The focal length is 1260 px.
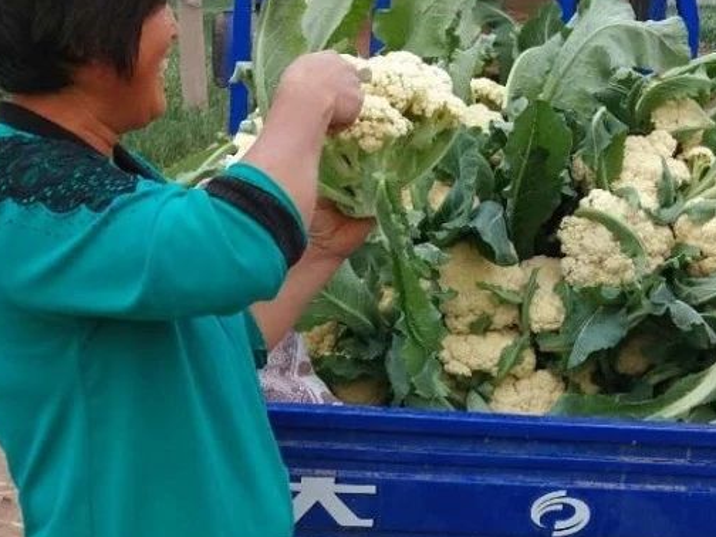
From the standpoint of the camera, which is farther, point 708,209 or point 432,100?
point 708,209

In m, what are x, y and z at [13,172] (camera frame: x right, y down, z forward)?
(-0.37, -0.10, 1.38)

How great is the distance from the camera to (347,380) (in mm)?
2559

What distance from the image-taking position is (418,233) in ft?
8.54

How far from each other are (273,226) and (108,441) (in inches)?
13.6

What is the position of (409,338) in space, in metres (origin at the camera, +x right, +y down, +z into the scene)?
(0.10, 0.13, 2.40)

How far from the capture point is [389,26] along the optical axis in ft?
10.1

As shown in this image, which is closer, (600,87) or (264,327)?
(264,327)

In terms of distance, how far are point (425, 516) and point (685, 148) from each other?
122 cm

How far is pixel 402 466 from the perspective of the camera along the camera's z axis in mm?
2093

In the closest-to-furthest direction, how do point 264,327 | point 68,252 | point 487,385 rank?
point 68,252 < point 264,327 < point 487,385

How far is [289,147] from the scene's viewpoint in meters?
1.46

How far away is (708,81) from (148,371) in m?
1.73

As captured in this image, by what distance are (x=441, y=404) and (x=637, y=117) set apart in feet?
3.06

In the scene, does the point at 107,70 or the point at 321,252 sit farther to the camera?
the point at 321,252

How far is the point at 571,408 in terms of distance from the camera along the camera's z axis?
2466 millimetres

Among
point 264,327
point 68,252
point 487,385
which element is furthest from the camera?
point 487,385

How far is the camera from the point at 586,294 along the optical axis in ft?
8.45

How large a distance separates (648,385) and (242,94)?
202 centimetres

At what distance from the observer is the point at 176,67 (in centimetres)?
2109

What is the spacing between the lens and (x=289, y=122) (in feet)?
4.90

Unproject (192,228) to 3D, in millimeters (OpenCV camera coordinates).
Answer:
(-169, -42, 1306)

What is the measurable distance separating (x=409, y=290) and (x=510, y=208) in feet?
1.68
